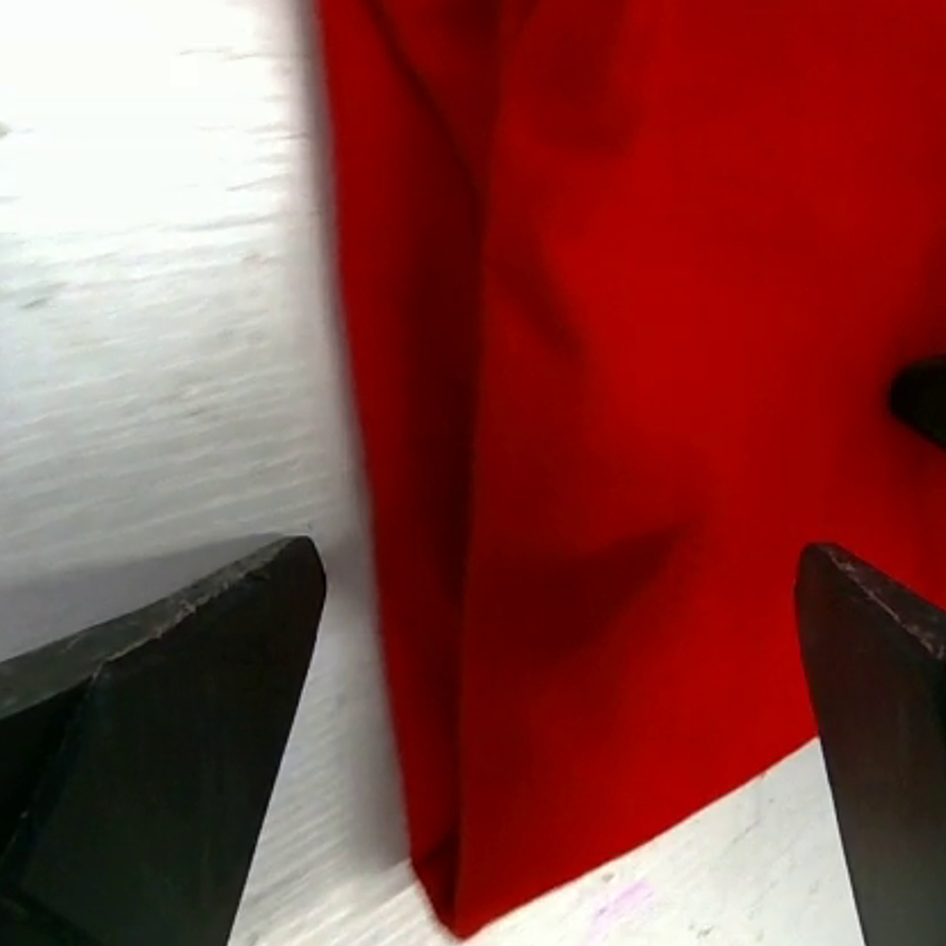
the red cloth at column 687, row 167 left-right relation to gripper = right
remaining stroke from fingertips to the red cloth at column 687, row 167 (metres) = 0.050
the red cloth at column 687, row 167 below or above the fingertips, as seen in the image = above
